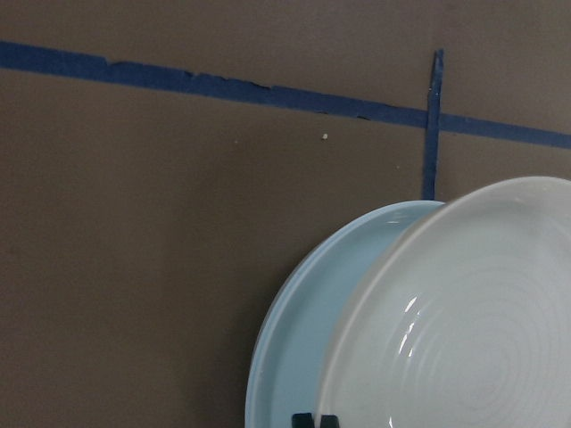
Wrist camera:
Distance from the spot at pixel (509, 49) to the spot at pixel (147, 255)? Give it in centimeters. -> 24.6 centimeters
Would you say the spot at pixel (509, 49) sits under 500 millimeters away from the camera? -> yes
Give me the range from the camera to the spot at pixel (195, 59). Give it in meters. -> 0.182 meters
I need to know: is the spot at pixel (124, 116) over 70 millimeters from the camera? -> yes
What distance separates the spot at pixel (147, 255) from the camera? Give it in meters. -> 0.178 meters
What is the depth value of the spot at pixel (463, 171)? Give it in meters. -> 0.250 meters
